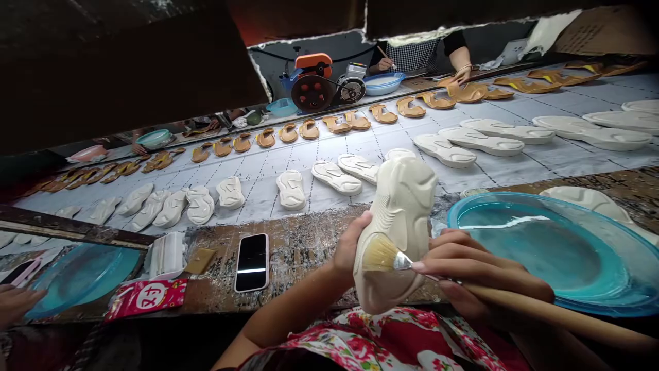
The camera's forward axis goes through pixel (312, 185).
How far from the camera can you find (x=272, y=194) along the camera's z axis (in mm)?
598

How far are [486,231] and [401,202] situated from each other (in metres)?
0.287

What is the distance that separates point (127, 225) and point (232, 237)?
57.8 cm

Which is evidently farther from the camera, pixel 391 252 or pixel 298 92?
pixel 298 92

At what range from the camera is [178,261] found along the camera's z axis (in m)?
0.439

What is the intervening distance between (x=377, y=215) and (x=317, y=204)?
32.9 centimetres

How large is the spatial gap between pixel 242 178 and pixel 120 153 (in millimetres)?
1413

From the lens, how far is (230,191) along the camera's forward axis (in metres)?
0.626

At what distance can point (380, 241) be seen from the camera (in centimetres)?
16.9

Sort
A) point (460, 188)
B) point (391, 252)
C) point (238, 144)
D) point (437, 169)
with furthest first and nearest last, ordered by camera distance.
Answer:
point (238, 144)
point (437, 169)
point (460, 188)
point (391, 252)

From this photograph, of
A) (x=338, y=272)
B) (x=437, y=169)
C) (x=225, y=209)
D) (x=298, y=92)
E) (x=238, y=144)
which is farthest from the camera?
(x=238, y=144)

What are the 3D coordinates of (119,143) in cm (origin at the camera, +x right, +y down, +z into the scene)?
(-173.5, -50.1, 147.4)

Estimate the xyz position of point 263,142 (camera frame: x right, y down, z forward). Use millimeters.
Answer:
(-275, -316, 900)

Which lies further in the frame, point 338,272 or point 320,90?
point 320,90

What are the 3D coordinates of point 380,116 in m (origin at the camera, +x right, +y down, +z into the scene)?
(0.333, -0.453, 0.810)

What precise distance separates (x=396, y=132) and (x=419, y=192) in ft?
2.107

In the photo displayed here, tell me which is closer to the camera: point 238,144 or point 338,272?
point 338,272

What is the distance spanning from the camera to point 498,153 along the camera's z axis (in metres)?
0.497

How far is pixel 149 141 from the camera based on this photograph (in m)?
1.156

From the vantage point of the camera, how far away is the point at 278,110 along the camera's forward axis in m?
1.089

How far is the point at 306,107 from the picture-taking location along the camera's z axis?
3.066ft

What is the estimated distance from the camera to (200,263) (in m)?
0.428

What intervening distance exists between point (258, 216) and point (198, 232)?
0.603 feet
